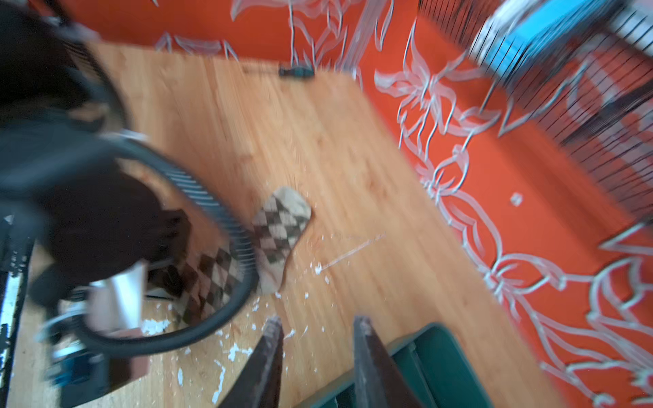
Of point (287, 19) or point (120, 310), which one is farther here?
point (287, 19)

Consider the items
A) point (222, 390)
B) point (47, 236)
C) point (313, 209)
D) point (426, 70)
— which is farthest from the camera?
point (426, 70)

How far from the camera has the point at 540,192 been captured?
0.426 metres

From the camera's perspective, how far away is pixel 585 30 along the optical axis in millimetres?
307

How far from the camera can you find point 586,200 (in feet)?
1.240

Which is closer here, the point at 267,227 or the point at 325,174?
the point at 267,227

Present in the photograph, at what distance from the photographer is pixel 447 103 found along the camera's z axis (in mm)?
552

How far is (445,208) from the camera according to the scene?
1.923ft

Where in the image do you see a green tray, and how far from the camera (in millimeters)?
[445, 356], 317 millimeters

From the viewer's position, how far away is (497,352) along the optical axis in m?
0.418

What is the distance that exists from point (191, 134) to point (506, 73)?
53.2cm

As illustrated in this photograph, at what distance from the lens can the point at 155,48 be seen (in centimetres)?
57.6

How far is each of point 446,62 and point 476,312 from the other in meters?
0.520

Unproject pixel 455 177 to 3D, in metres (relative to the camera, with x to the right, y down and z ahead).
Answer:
(0.332, -0.047, 0.558)

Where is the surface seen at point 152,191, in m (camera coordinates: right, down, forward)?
(-0.103, -0.004, 0.142)

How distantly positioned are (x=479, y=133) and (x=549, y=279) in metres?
0.298

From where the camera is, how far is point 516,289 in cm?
47.6

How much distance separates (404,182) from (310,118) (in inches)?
11.21
